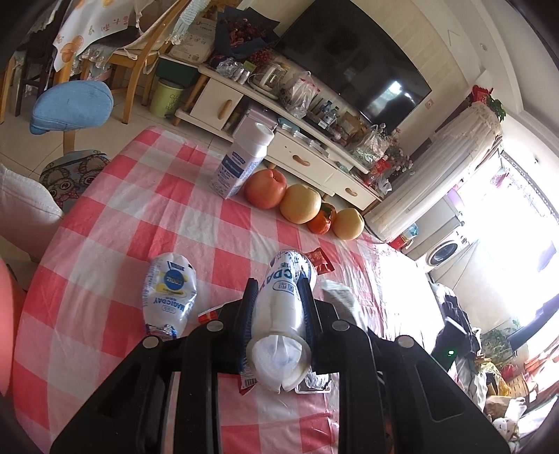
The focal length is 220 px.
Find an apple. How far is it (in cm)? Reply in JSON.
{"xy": [265, 186], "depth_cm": 36.6}
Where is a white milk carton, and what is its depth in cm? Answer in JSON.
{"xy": [247, 152], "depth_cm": 30.4}
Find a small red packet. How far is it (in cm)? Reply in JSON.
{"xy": [319, 259], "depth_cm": 37.6}
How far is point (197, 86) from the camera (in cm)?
102.6
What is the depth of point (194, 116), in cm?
115.3
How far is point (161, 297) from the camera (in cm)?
17.8
